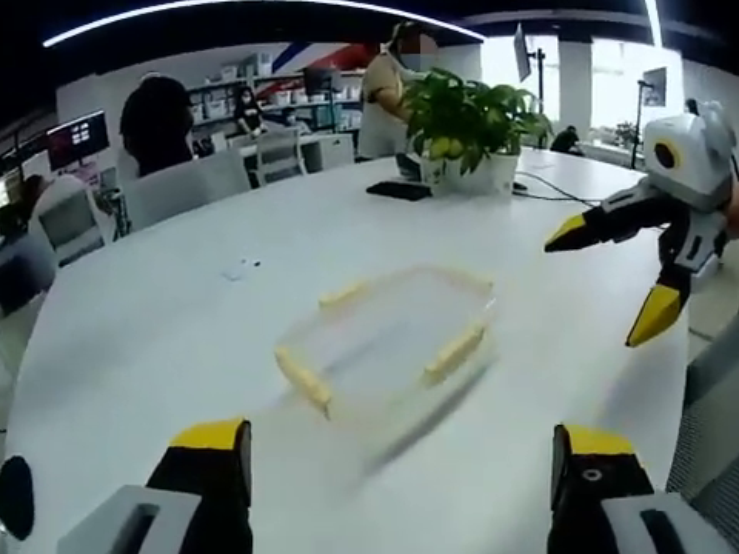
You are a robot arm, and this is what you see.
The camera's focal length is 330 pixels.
### So how far away from us is the point at (236, 99) in this picture?
(A) 4.72 m (B) 8.50 m (C) 2.62 m
A

### Is it the point at (652, 156) or the point at (260, 48) that's farther from the camera?
(A) the point at (260, 48) (B) the point at (652, 156)
A

### quick q: the point at (595, 119) under 2.2 m from the cam?
(A) Yes (B) No
B

### Need to know the nearer one: the point at (608, 143) or the point at (351, 434).
(A) the point at (608, 143) (B) the point at (351, 434)
B

